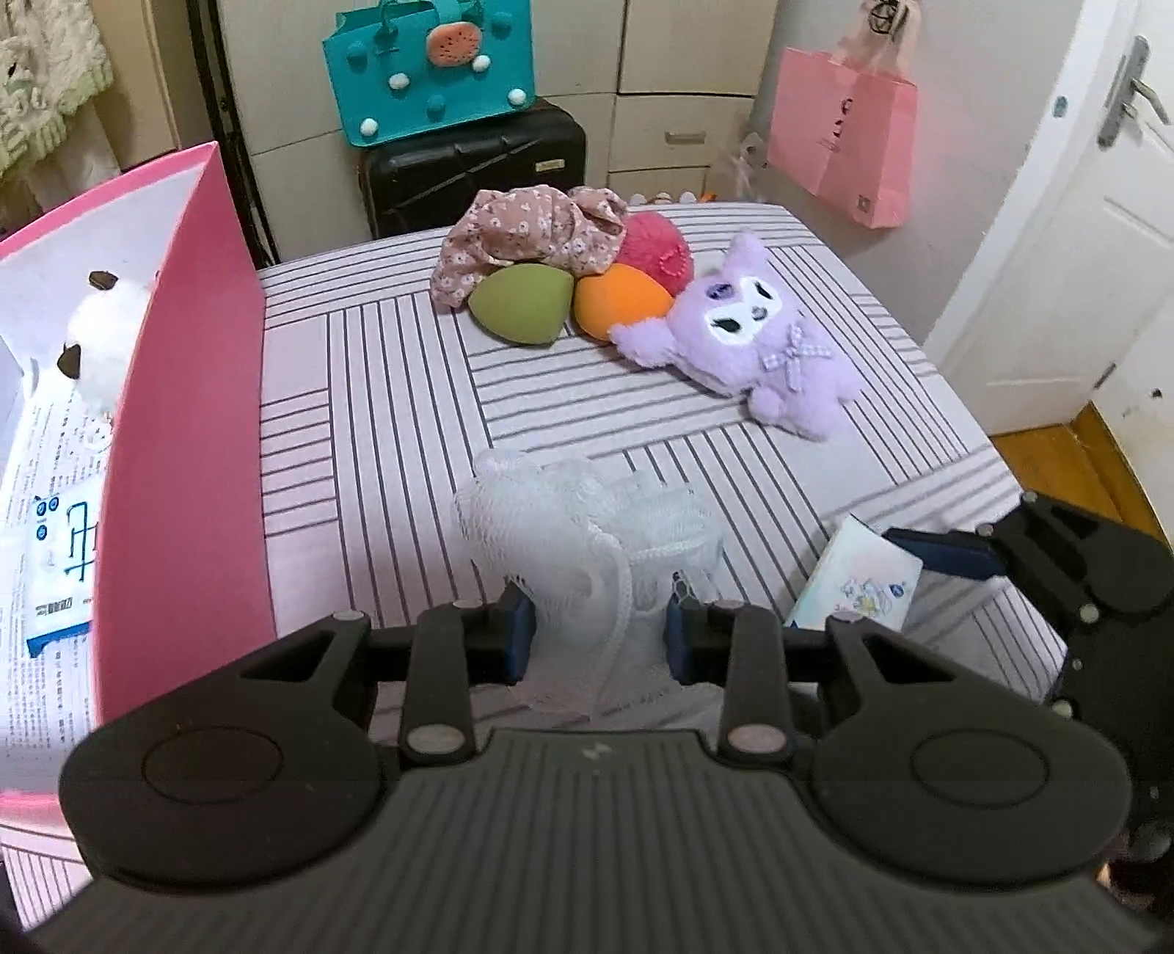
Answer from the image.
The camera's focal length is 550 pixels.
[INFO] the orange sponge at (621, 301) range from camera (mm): 251
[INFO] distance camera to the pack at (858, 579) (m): 0.186
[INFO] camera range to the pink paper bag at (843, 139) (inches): 28.6
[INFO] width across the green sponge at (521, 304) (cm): 5.1
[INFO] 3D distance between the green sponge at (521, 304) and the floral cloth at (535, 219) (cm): 4.1
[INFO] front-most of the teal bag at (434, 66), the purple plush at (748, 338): purple plush
